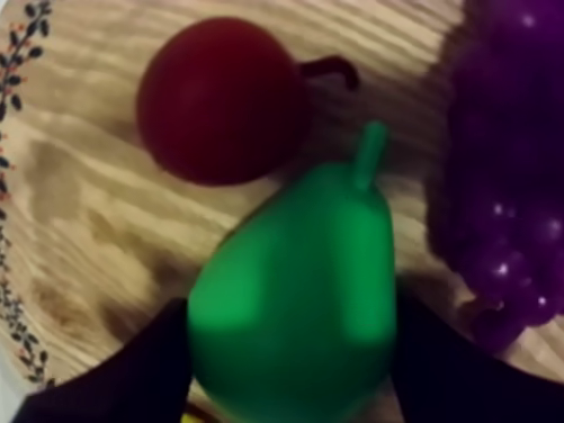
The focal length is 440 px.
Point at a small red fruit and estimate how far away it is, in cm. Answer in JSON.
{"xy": [216, 100], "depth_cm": 10.7}
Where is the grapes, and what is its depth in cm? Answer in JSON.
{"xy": [555, 169], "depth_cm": 9.1}
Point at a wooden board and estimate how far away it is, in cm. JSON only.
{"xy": [77, 214], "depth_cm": 17.7}
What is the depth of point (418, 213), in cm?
15.2
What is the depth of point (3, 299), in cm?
18.9
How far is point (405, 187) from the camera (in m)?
0.15
